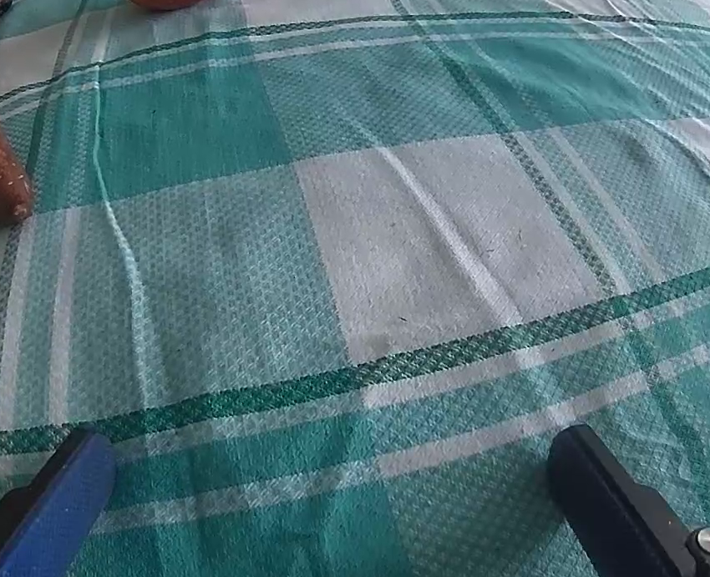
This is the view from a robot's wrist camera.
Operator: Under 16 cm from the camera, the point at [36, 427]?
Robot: Yep.
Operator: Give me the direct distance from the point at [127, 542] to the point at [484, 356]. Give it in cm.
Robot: ~9.6 cm.
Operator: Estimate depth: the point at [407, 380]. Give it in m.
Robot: ~0.122 m.
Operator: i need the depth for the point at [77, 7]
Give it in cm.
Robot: ~25.1 cm.
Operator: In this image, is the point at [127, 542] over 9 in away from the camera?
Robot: Nope.
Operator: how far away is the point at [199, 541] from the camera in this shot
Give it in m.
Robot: ~0.097 m.
